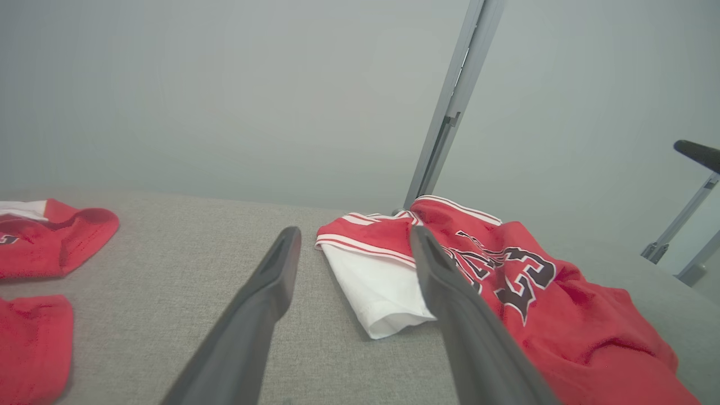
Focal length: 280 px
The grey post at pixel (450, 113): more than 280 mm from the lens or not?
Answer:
yes
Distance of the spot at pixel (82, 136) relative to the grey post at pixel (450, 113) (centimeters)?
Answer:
75.8
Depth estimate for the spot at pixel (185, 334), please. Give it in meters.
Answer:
0.184
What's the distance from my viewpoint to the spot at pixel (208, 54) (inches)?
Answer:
19.0
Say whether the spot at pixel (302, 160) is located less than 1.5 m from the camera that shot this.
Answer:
yes
